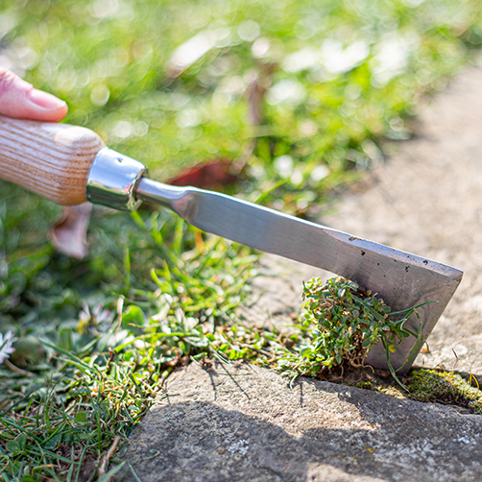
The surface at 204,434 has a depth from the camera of 0.281 m.
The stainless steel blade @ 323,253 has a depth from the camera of 0.295 m.
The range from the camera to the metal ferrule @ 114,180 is 0.305 m.
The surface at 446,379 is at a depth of 0.301 m.
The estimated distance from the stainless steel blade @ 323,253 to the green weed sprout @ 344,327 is 0.030 m.
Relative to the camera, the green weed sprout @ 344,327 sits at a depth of 0.291 m.
